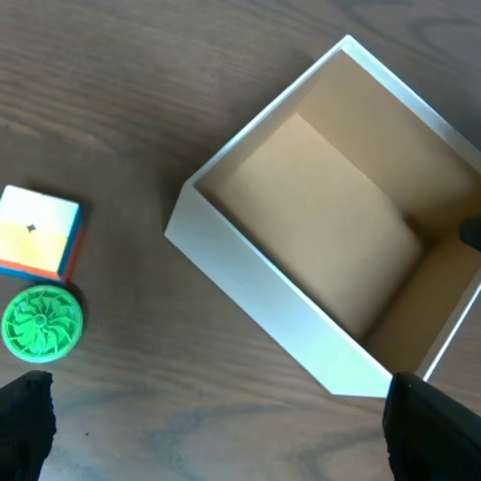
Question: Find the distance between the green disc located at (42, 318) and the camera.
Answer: The green disc located at (42, 318) sits about 289 millimeters away.

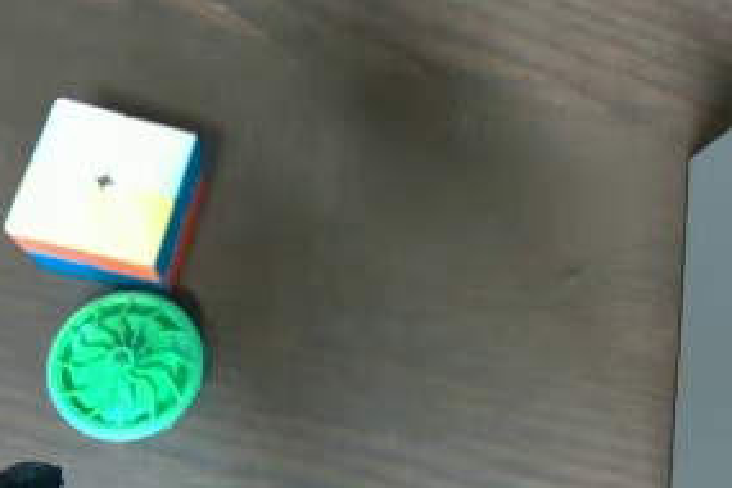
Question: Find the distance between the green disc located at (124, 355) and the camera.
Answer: The green disc located at (124, 355) sits about 287 millimeters away.

